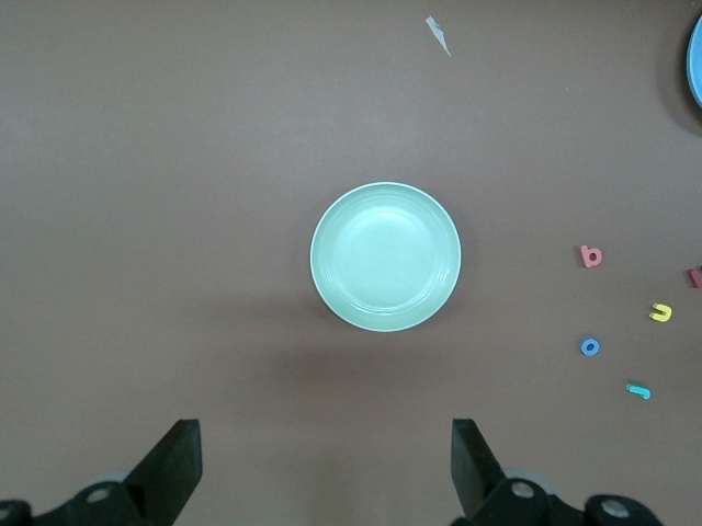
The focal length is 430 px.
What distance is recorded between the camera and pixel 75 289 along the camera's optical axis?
1.915 ft

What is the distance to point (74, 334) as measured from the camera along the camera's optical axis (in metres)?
0.592

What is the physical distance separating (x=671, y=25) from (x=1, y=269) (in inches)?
37.16

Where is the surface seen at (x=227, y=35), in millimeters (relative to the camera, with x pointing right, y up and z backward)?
(-162, 296, -538)

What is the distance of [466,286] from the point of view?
0.589 meters

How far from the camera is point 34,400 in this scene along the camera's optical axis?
23.85 inches

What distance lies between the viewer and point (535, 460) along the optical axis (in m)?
0.627

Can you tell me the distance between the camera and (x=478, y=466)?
0.385ft

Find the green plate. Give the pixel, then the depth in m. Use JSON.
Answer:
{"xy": [386, 256], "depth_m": 0.577}

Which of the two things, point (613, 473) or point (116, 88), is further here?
point (613, 473)

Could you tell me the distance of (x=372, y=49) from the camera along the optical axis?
1.778ft

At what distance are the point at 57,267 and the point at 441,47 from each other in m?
0.593

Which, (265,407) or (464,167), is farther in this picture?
(265,407)

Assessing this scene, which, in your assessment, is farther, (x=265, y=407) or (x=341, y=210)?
(x=265, y=407)

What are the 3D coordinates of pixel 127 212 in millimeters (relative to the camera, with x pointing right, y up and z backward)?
(-305, 75, -569)

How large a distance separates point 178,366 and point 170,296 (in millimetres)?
102

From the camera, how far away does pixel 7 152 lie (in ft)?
1.823

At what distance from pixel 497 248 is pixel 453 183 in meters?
0.108
